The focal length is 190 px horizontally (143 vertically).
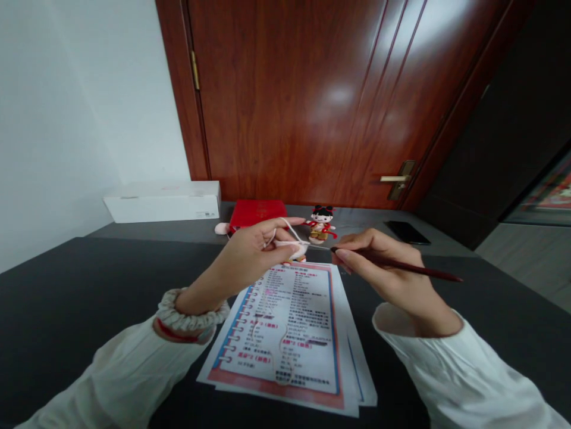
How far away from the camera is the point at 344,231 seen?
70.7 centimetres

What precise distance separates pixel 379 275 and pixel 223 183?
0.858 metres

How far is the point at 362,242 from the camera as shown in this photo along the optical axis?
0.176 m

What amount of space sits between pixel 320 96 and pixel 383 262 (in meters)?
0.801

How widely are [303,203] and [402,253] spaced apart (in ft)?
2.590

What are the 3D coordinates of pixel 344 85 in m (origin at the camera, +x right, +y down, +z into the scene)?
(0.206, -0.597, 0.651)

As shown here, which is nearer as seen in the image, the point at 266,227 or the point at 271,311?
the point at 266,227

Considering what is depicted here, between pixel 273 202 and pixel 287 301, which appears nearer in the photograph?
pixel 287 301

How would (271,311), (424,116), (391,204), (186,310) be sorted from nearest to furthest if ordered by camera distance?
(186,310)
(271,311)
(424,116)
(391,204)

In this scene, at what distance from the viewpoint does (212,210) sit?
69.0 centimetres

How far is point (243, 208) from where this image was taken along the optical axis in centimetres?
63.1

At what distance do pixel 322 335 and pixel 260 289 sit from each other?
6.09 inches

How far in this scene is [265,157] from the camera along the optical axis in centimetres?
79.8

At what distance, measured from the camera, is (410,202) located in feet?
2.944

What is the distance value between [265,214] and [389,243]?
47.9 cm

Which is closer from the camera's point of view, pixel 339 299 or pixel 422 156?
pixel 339 299

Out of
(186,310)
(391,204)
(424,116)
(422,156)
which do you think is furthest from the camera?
(391,204)

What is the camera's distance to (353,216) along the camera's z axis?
0.882 m

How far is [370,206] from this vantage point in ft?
3.150

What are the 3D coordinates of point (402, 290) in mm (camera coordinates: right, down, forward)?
(97, 84, 163)

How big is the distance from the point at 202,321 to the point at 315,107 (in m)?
0.859

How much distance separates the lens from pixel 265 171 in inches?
33.18

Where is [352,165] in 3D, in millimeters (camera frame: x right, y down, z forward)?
(289, -283, 825)
